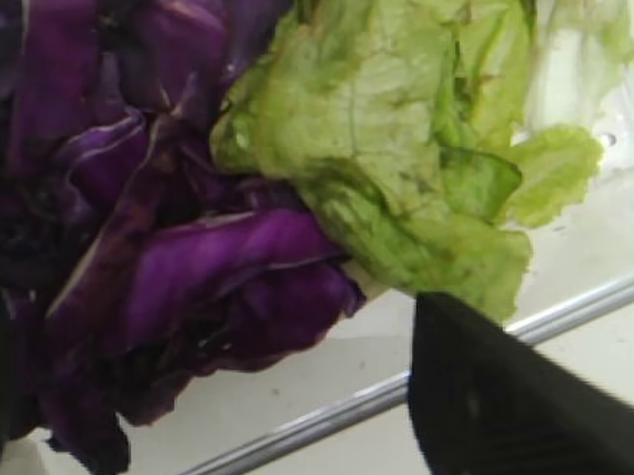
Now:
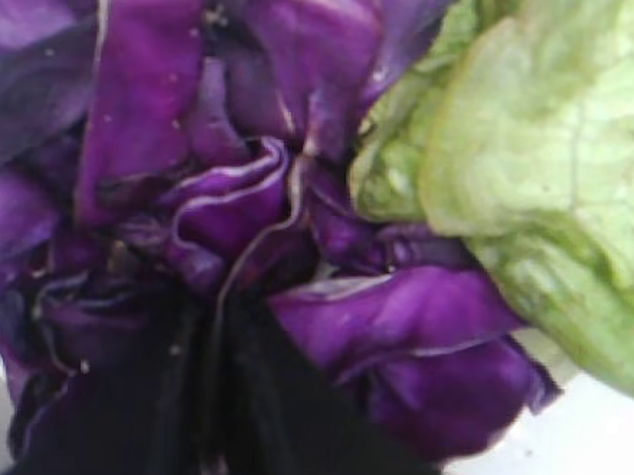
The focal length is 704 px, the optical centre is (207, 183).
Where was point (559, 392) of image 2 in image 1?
[365, 300]
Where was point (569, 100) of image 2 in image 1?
[344, 79]
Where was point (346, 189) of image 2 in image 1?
[208, 149]
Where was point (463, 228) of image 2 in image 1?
[284, 173]
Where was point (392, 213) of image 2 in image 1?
[239, 166]
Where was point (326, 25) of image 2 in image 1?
[189, 29]
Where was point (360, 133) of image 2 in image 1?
[221, 110]
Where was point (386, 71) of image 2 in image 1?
[236, 63]
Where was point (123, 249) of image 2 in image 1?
[45, 198]
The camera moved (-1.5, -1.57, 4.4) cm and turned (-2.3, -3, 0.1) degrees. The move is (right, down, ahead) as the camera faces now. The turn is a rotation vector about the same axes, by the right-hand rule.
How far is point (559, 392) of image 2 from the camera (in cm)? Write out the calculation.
Same point in image 1: (365, 300)
Lens distortion: small
With the camera's turn undone = (365, 300) rotated by (2.3, 3, -0.1) degrees = (403, 272)
Disparity in x = 403 − 559 = -156 px
Pixels from centre = 403 − 207 = 196 px
Depth = (focal length × move right − pixels from centre × move ahead) / disparity = (704 × (-1.5) − 196 × 4.4) / (-156) = (-1056 − 862.4) / (-156) = -1918.4 / (-156) = 12.3 cm
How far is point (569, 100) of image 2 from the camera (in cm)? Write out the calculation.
Same point in image 1: (344, 79)
Lens distortion: small
With the camera's turn undone = (344, 79) rotated by (2.3, 3, -0.1) degrees = (384, 48)
Disparity in x = 384 − 569 = -185 px
Pixels from centre = 384 − 207 = 177 px
Depth = (focal length × move right − pixels from centre × move ahead) / disparity = (704 × (-1.5) − 177 × 4.4) / (-185) = (-1056 − 778.8) / (-185) = -1834.8 / (-185) = 9.9 cm
